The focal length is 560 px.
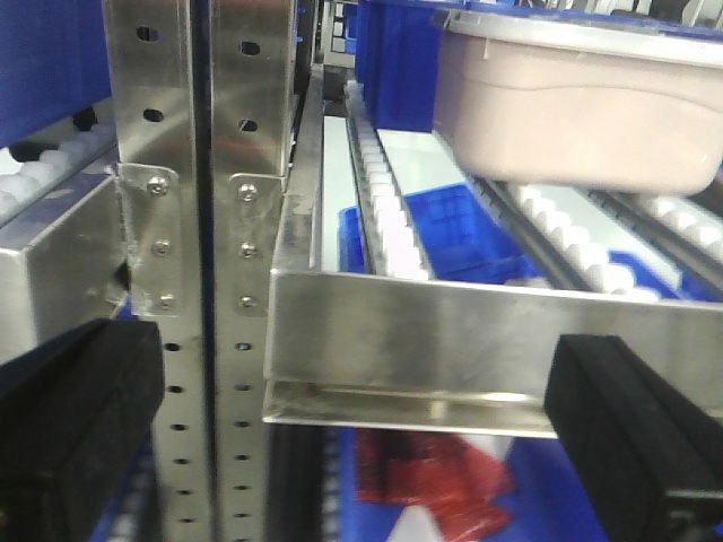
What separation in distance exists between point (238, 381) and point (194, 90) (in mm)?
256

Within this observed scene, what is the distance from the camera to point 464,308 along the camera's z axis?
0.298 metres

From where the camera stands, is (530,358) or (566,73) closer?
(530,358)

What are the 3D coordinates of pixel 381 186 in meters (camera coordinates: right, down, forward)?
(0.029, -0.051, 0.483)

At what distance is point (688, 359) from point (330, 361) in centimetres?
19.4

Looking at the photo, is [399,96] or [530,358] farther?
[399,96]

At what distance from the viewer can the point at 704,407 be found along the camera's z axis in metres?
0.303

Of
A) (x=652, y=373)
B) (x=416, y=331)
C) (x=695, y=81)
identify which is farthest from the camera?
(x=695, y=81)

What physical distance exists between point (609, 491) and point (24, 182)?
0.373 meters

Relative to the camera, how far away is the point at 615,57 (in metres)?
0.528

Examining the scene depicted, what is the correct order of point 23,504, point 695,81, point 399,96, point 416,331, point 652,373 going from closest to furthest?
point 23,504 → point 652,373 → point 416,331 → point 695,81 → point 399,96

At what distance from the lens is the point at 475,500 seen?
78.2 centimetres

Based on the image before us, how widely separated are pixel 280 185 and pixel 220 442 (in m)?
0.299

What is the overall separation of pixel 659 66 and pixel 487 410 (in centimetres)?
39.2

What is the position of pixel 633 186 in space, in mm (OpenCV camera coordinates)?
(295, -61, 581)

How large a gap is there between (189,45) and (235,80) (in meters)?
0.033

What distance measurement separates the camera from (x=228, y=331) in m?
0.446

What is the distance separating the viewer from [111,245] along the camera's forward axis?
1.258 ft

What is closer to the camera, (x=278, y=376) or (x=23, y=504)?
(x=23, y=504)

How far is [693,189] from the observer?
58.5cm

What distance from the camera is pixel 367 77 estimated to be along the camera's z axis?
2.854ft

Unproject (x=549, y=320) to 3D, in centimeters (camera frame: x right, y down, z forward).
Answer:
(11.0, 4.1, 30.7)

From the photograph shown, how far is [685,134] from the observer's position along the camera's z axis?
55.2 cm
